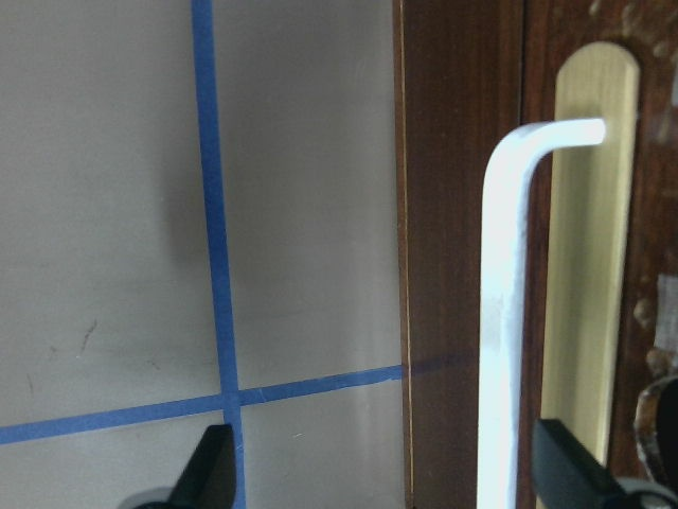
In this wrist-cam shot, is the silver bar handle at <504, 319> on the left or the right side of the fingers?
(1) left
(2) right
(2) right
